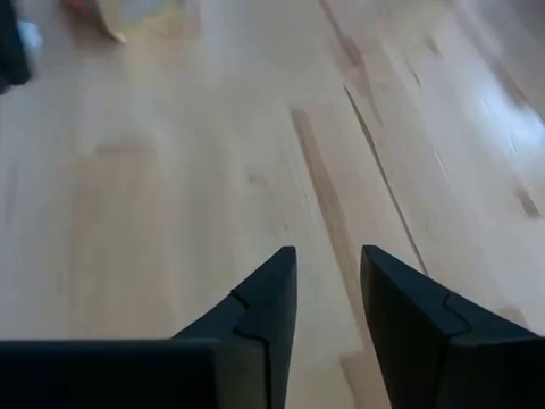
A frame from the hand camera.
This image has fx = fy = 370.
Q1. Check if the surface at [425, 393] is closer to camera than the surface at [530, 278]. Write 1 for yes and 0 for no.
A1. 1

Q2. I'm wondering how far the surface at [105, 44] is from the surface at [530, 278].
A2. around 31.5 cm

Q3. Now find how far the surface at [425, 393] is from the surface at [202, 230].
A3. around 15.7 cm

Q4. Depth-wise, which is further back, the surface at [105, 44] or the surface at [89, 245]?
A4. the surface at [105, 44]

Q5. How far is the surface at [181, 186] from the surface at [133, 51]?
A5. around 12.1 cm

